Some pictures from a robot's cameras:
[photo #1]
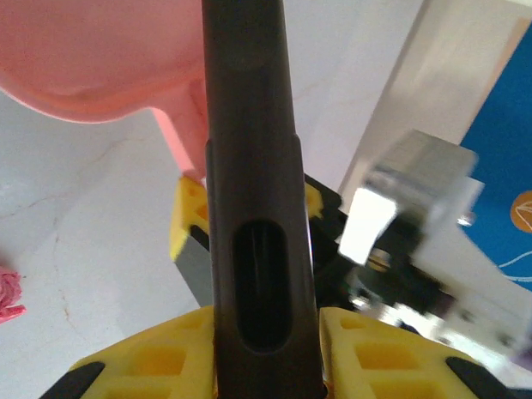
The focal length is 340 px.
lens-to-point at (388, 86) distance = 52.6 cm.
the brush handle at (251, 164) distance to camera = 7.4 cm.
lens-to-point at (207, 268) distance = 14.7 cm.
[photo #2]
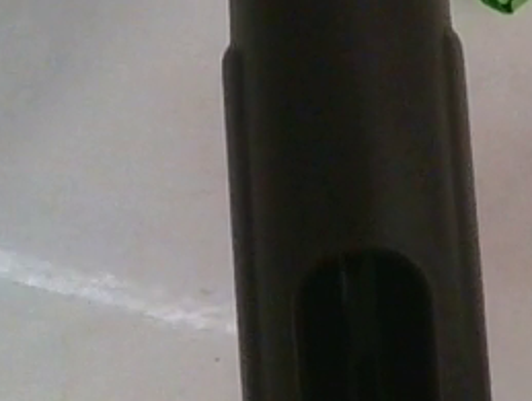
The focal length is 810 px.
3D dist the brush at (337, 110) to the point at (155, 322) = 20.2 cm.
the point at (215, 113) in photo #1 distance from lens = 7.9 cm.
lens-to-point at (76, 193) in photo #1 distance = 22.2 cm.
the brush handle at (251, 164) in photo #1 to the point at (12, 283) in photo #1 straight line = 20.9 cm.
